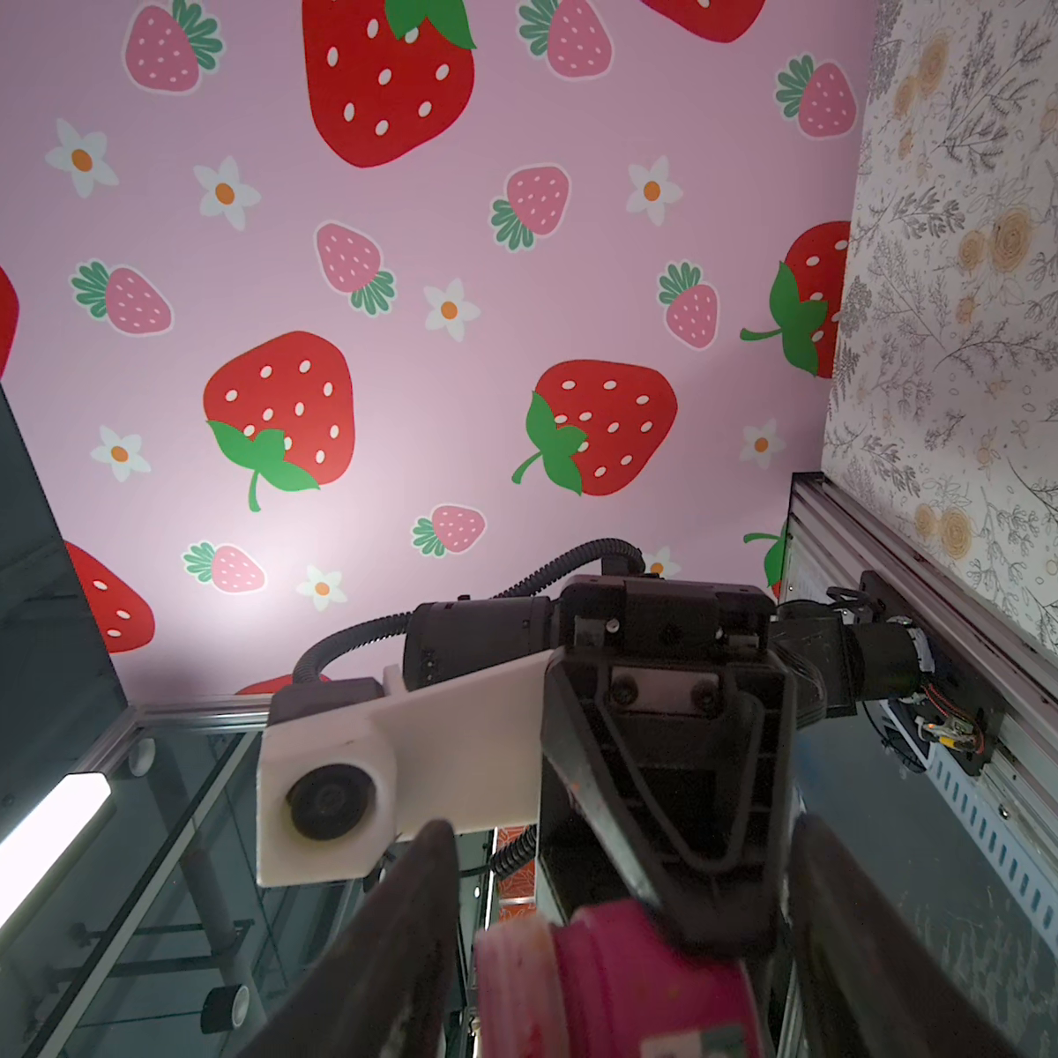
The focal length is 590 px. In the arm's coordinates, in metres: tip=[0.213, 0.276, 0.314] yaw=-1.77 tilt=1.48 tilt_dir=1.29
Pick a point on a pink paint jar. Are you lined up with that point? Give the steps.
Pink paint jar: at (589, 989)
Going straight down, the gripper lands at: (651, 855)
Offset right in the picture ≈ 0.014 m (as if seen from straight overhead; perspective puts the point's pixel left of the landing spot)
Offset up in the picture ≈ -0.006 m
Picture right, in the arm's axes = (cos(yaw), sin(yaw)) = (cos(-1.77), sin(-1.77)) = (-0.198, -0.980)
Picture up, in the arm's axes = (-sin(yaw), cos(yaw)) = (0.980, -0.198)
Move = offset right × picture right + offset up × picture up = 0.014 × (-0.198, -0.980) + (-0.006) × (0.980, -0.198) = (-0.009, -0.013) m
New position = tip + move = (0.213, 0.276) + (-0.009, -0.013) = (0.204, 0.263) m
Length of the move = √((-0.009)² + (-0.013)²) = 0.016 m
Lined up (within 0.02 m)? 0.016 < 0.02, so yes
